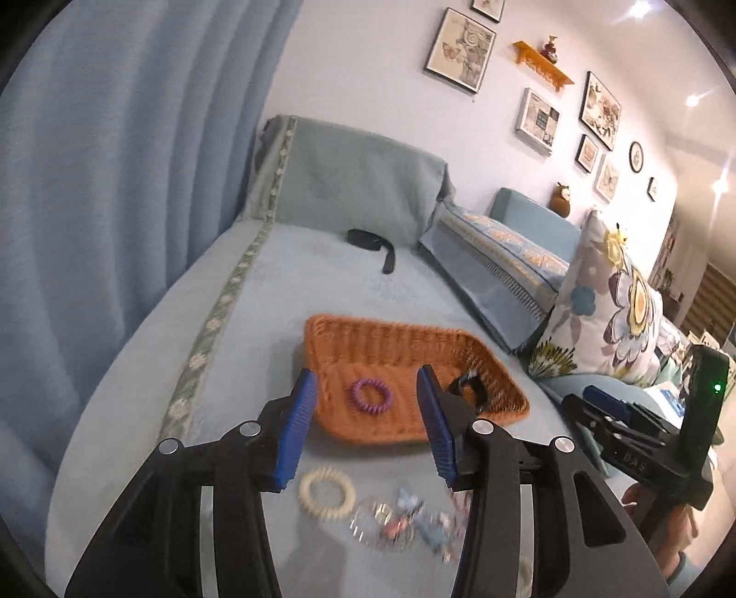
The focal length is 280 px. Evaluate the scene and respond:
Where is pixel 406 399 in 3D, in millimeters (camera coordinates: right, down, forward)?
(51, 124, 353)

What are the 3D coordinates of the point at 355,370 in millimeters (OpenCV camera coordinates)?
(-16, 91, 382)

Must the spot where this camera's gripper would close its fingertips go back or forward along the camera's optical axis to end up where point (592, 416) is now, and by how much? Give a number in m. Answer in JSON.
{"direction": "forward", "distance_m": 0.025}

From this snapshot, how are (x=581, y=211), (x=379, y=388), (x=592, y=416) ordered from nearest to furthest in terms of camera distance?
1. (x=592, y=416)
2. (x=379, y=388)
3. (x=581, y=211)

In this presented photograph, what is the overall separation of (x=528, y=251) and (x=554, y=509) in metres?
0.838

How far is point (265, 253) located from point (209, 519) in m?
0.654

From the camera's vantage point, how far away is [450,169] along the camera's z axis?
125.5 cm

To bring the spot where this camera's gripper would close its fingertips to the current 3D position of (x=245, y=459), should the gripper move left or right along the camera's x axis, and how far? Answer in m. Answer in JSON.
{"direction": "left", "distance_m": 0.032}

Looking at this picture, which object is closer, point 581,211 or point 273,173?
point 273,173

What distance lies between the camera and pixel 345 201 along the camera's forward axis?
3.505 feet

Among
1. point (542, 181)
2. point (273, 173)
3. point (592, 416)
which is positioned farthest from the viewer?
point (542, 181)

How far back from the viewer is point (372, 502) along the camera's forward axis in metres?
0.228

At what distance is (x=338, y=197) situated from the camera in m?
1.058

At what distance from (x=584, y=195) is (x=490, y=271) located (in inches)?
58.48

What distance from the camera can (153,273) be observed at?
0.464 meters

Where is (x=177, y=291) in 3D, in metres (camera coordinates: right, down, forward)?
(-0.368, -0.025, 0.458)

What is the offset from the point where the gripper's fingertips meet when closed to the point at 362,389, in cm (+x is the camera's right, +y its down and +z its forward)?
(-0.6, 7.0, 20.7)

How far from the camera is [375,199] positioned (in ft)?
3.588

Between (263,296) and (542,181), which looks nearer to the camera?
(263,296)

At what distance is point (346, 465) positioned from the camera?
260 mm

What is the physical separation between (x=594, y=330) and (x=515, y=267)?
0.299 metres

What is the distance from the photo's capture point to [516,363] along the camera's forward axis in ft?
1.899

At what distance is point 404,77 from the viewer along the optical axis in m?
0.993

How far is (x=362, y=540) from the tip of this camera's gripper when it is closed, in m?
0.186

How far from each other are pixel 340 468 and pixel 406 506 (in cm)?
8.0

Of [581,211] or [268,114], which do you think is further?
[581,211]

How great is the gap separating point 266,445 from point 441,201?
126.5cm
